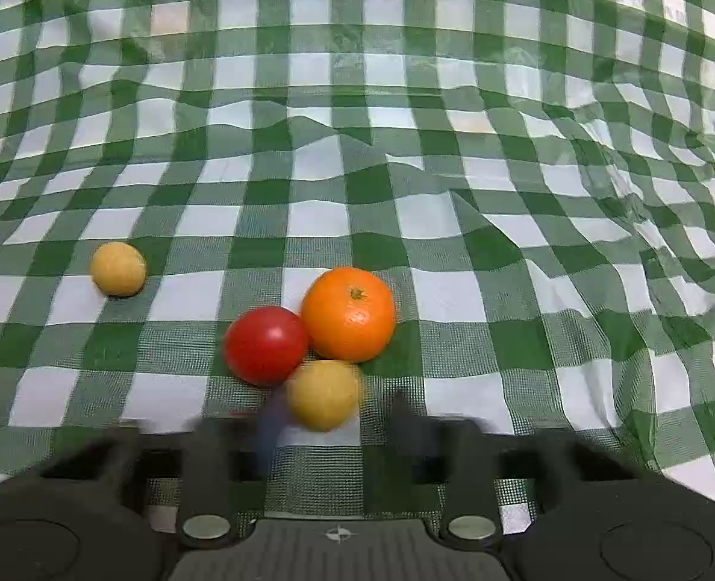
Q1. What's the distance between the tomato at (265,346) and the orange at (349,313)? I need it in metres. Round it. Tell me briefly.
A1. They're about 0.03m apart.

Q2. Kindly provide the distance between the loose yellow fruit at (118,269) and the wrinkled green-and-white checked cloth at (344,127). I need it in metres. Round it. Tell me briefly.
A2. It's about 0.19m.

Q3. distance camera the wrinkled green-and-white checked cloth at (344,127)
I need it in metres. Round it. Tell me briefly.
A3. Approximately 0.31m.

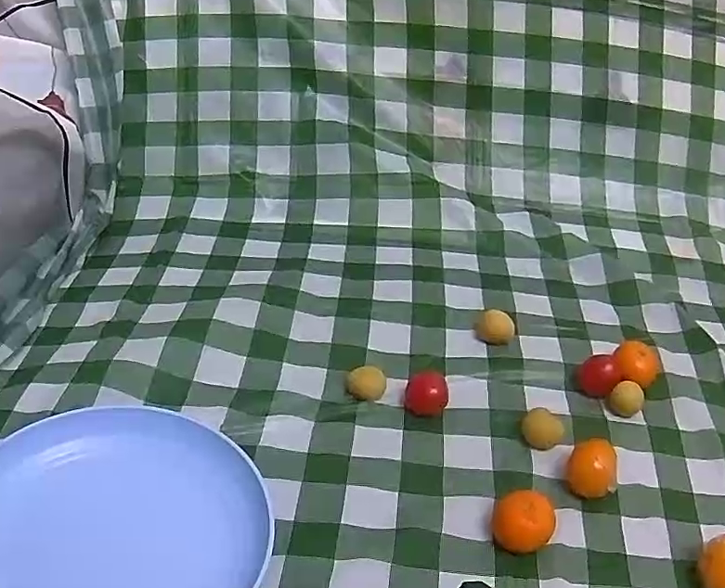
Q4. What's the distance between the surface at (602,236) and the yellowish fruit at (365,383)? I need it in metres. Round it. Tell me briefly.
A4. They're about 0.32m apart.

Q5. Kindly provide the distance between the surface at (188,32) and the green-checked cloth at (416,170). I need it in metres. Round it. Tell me briefly.
A5. It's about 0.27m.

Q6. distance camera the green-checked cloth at (416,170)
I need it in metres. Round it. Tell me briefly.
A6. Approximately 0.69m.

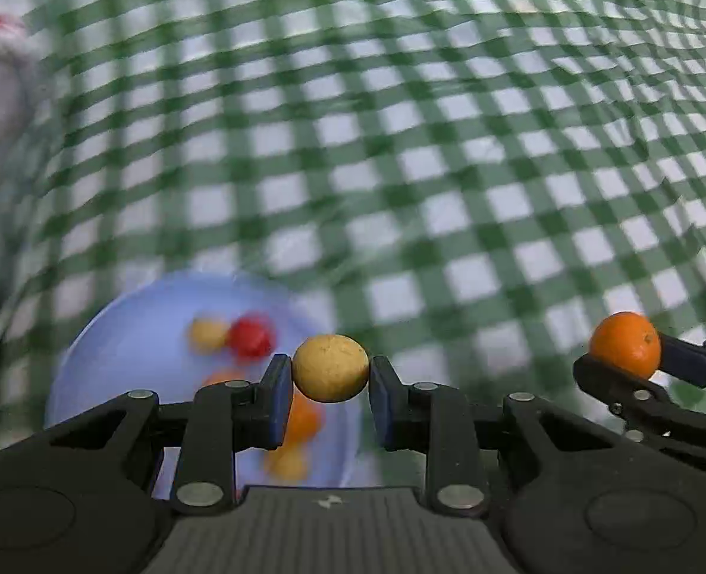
Q7. What's the distance between the small round yellow fruit at (331,368) and the pale blue round plate at (131,356)? I need it in metres. Round it. Tell me briefly.
A7. They're about 0.20m apart.

Q8. Kindly provide the distance between the surface at (157,31) and the surface at (653,91). I need it in metres. Round it. Tell me briefly.
A8. It's about 0.61m.

Q9. distance camera the pale blue round plate at (131,356)
I need it in metres. Round it. Tell me briefly.
A9. Approximately 0.27m.

